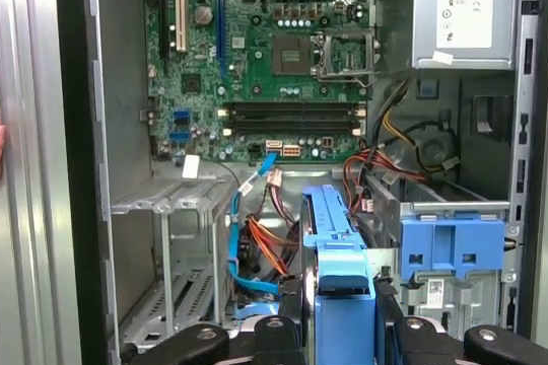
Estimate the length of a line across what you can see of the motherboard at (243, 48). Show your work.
True size ~ 24.7 cm
Opposite edges: (147, 48), (376, 50)
Apparent size = sqrt((376 - 147)**2 + (50 - 48)**2) = 229 px
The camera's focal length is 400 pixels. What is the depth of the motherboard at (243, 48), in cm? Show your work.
Depth = focal length * true size / apparent size = 400 * 24.7 / 229 = 43.1 cm
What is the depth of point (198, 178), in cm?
44.2
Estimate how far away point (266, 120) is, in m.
0.443
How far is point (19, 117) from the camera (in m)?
0.457
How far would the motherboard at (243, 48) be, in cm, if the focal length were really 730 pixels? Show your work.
Depth = focal length * true size / apparent size = 730 * 24.7 / 229 = 78.7 cm
